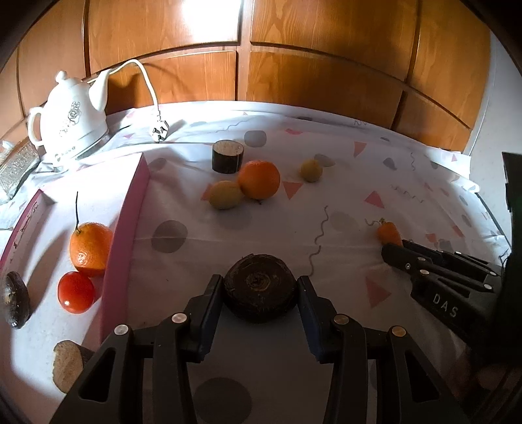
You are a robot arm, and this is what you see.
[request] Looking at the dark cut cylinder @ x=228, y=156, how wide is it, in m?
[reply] roughly 0.034 metres
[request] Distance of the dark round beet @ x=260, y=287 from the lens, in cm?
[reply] I'd estimate 10.7 centimetres.
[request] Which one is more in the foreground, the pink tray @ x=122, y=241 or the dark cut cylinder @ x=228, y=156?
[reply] It looks like the pink tray is nearer.
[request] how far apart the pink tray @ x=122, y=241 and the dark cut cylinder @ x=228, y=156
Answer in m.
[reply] Somewhere around 0.133 metres.
